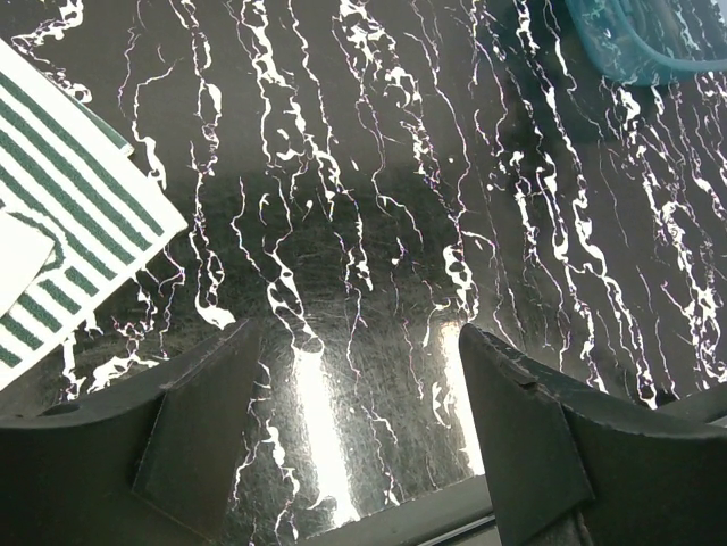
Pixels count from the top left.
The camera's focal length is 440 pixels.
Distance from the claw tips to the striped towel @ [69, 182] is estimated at 11in.
